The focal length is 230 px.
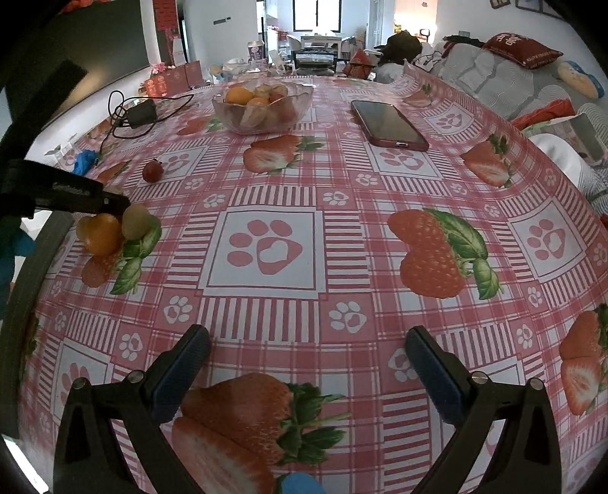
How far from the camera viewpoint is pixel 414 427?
8.3cm

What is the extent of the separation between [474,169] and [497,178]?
0.106 feet

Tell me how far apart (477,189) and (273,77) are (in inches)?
20.85

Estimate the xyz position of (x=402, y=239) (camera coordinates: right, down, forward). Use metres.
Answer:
(0.065, -0.013, 0.150)

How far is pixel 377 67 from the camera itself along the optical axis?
1.727 metres

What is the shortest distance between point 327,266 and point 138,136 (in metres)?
0.419

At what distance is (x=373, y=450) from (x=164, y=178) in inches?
10.95

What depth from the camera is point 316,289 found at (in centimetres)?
12.9

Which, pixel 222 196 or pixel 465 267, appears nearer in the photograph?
pixel 465 267

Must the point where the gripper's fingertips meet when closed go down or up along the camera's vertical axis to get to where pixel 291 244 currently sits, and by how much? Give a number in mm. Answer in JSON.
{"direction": "up", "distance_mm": 46}

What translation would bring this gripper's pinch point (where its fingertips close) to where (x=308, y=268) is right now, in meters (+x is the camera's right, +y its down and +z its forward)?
(0.000, -0.031, 0.008)

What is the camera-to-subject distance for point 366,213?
0.164 m

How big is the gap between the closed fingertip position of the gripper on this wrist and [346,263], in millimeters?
42

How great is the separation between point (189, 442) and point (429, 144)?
33.7 cm

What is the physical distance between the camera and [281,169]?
198 millimetres

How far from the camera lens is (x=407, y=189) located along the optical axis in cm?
18.4

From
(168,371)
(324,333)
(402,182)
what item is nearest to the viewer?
(168,371)

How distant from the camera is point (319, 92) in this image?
1.226 ft

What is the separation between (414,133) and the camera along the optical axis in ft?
0.793

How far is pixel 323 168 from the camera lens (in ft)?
0.655

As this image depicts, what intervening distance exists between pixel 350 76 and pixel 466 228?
245.0 cm

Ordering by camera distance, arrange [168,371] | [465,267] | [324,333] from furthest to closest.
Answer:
[465,267] > [324,333] > [168,371]

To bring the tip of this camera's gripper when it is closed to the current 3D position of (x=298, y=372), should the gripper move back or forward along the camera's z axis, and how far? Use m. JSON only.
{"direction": "back", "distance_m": 0.027}

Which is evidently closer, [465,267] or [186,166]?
[465,267]

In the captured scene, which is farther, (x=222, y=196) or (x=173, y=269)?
(x=222, y=196)

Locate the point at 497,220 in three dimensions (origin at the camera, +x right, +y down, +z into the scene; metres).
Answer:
(0.178, -0.036, 0.163)

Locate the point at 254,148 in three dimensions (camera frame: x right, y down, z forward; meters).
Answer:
(-0.056, -0.119, 0.227)
